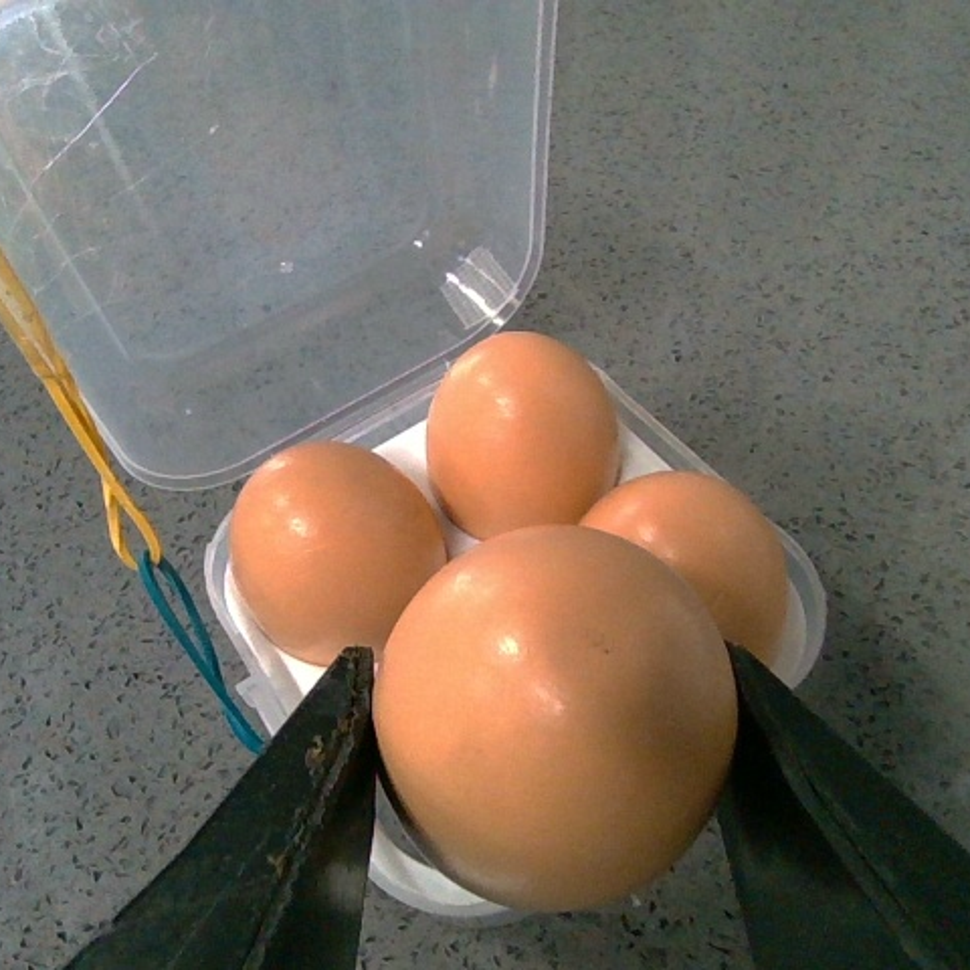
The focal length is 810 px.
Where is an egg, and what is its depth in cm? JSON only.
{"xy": [556, 714], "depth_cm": 7.6}
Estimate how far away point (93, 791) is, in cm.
18.0
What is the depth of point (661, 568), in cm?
8.9
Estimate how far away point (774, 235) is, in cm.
27.2
